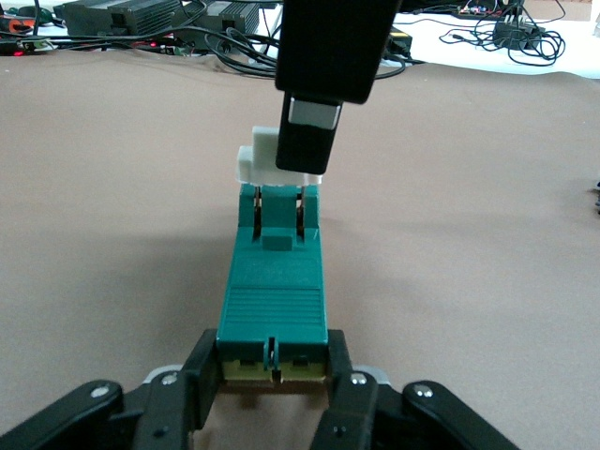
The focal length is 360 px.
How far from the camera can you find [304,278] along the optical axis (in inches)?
6.35

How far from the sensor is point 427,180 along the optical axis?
29.7cm

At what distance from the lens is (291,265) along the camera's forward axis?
16.7 centimetres

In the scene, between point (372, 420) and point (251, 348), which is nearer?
point (372, 420)

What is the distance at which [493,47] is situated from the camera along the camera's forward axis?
753 millimetres

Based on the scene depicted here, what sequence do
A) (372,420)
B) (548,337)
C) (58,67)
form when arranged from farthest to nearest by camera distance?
(58,67)
(548,337)
(372,420)

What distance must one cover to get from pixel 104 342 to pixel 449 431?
0.151 metres

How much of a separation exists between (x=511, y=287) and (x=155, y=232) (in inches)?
8.54

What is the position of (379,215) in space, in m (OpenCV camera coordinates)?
(0.054, -0.010, 0.256)

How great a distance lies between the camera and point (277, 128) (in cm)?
17.6

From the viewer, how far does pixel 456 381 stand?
0.160m

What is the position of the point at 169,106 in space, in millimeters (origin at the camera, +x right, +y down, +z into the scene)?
(-148, -136, 400)

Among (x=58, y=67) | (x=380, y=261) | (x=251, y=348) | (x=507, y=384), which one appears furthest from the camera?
(x=58, y=67)

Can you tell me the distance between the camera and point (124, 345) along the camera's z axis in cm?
16.8

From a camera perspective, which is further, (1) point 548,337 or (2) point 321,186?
(2) point 321,186

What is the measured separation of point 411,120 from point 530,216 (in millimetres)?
178

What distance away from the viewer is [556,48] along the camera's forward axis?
0.742 meters

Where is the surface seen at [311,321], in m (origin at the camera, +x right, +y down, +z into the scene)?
(0.004, 0.037, 0.145)

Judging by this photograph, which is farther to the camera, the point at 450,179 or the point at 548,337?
the point at 450,179

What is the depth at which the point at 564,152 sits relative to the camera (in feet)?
1.148

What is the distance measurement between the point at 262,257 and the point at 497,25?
906mm

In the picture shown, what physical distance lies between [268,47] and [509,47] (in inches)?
20.63

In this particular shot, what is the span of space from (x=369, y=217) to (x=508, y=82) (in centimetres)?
42.9
